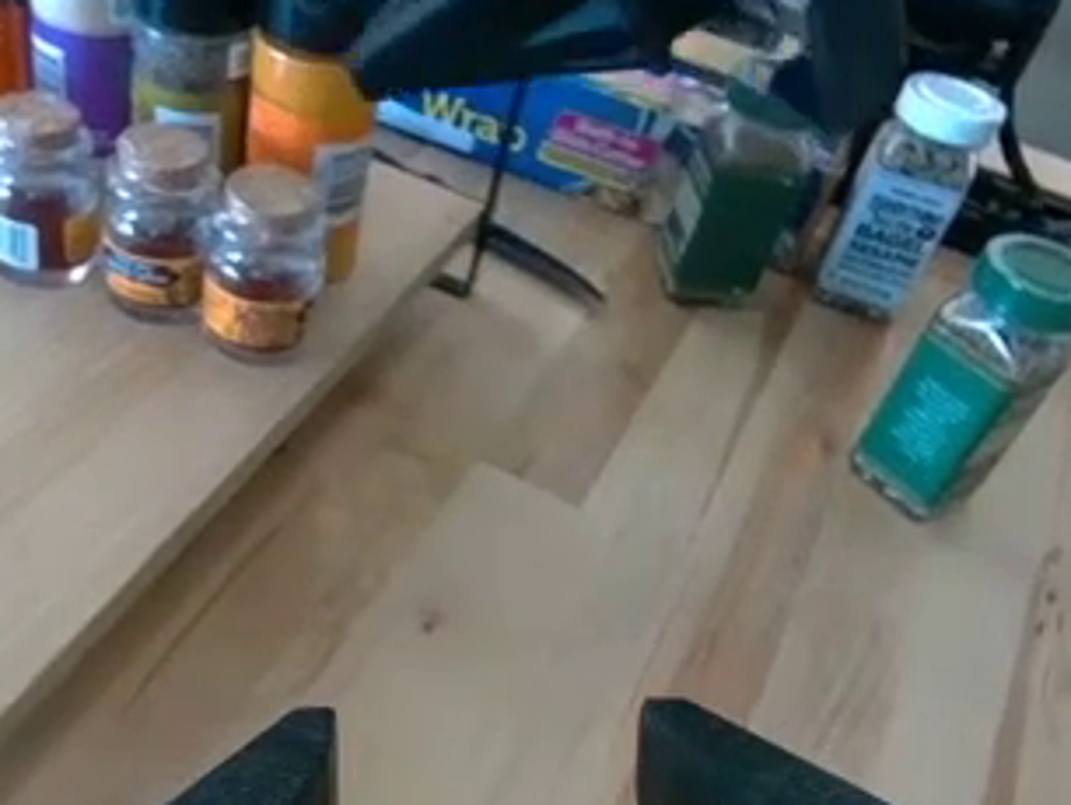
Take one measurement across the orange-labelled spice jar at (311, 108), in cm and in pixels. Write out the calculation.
Real size ≈ 4.1 cm
Edges: (254, 101), (372, 116)
Apparent size = √((372 - 254)² + (116 - 101)²) = 119 px
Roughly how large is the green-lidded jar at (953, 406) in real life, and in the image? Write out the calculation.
Real size ≈ 11.1 cm
Edges: (890, 495), (1067, 248)
Apparent size = √((1067 - 890)² + (495 - 248)²) = 304 px
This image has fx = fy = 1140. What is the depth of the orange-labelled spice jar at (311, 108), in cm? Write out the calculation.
Distance = focal length · real size / apparent size = 1140 · 4.1 / 119 = 39.3 cm
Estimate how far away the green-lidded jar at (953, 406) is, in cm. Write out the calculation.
Distance = focal length · real size / apparent size = 1140 · 11.1 / 304 = 41.6 cm
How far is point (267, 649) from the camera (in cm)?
37.6
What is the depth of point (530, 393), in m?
0.488
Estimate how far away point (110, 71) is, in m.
0.416
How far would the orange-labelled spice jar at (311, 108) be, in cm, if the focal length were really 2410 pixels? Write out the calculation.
Distance = focal length · real size / apparent size = 2410 · 4.1 / 119 = 83.0 cm
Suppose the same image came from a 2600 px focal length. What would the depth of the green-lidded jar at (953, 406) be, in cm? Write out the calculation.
Distance = focal length · real size / apparent size = 2600 · 11.1 / 304 = 94.9 cm
